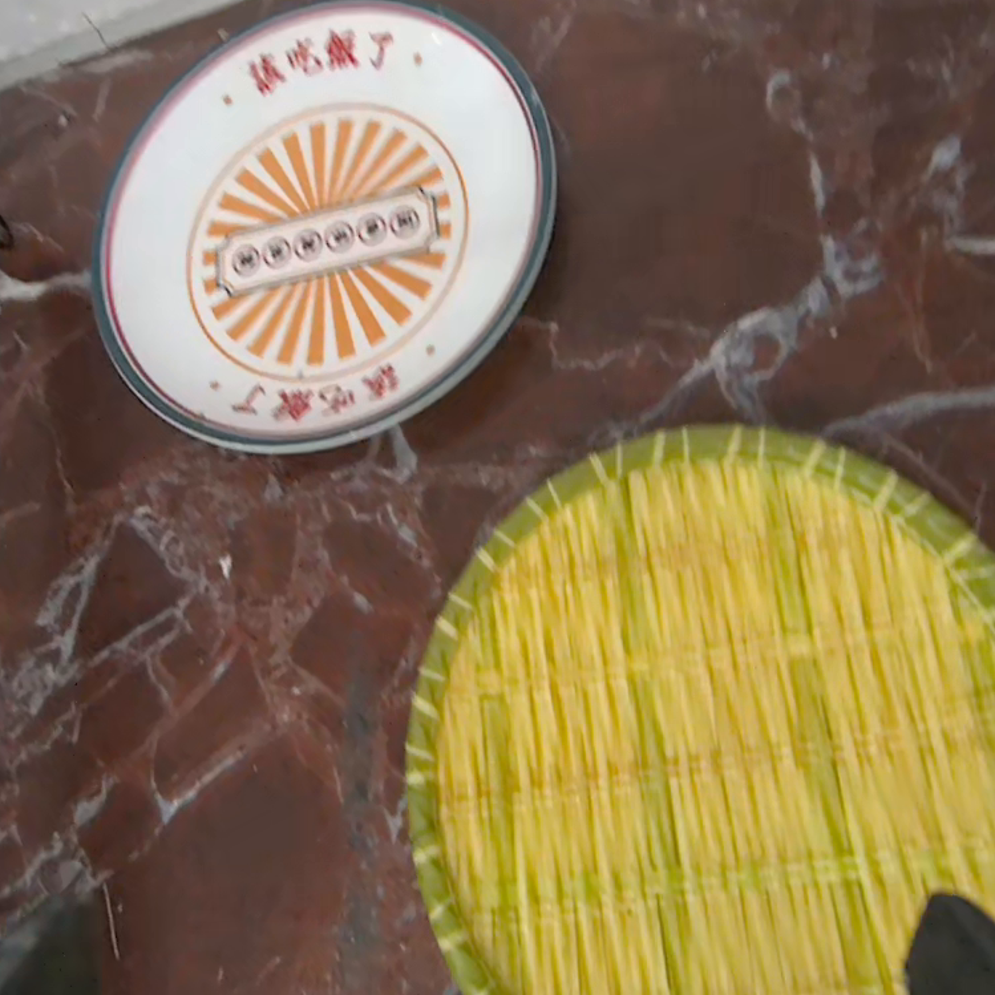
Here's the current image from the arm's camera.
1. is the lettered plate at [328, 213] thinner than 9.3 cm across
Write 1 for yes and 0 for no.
0
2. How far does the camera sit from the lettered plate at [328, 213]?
about 13.8 in
